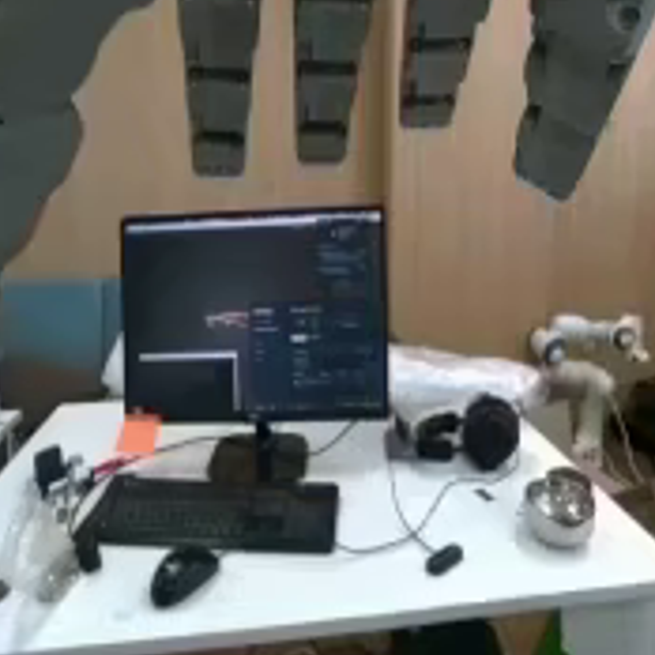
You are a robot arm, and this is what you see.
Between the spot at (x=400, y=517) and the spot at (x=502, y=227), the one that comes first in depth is the spot at (x=400, y=517).
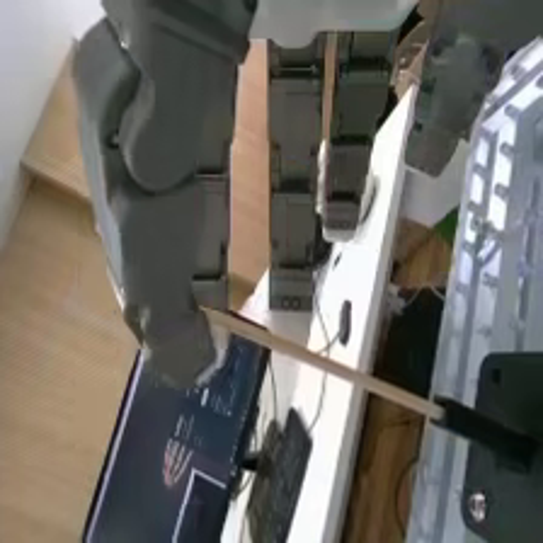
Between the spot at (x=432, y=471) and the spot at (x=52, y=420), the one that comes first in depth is the spot at (x=432, y=471).
